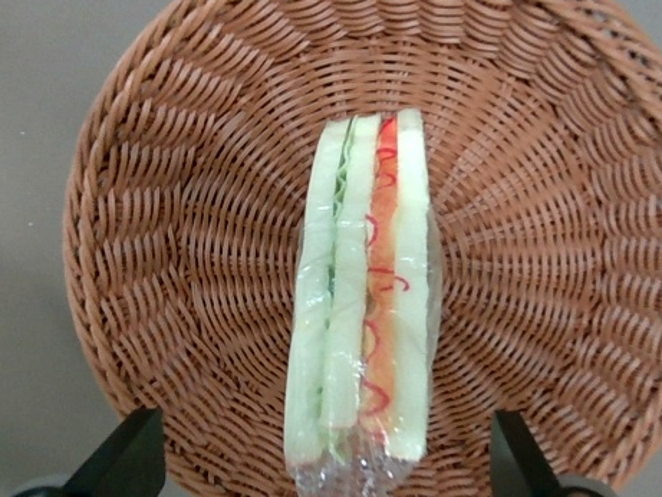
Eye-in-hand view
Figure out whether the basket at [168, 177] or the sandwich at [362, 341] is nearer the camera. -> The sandwich
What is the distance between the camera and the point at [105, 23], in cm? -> 29.4 cm
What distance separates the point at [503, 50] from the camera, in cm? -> 24.7 cm
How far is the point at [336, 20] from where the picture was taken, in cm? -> 25.5 cm
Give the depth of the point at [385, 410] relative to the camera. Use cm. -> 18.5 cm
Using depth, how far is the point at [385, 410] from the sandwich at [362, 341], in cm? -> 2.5 cm
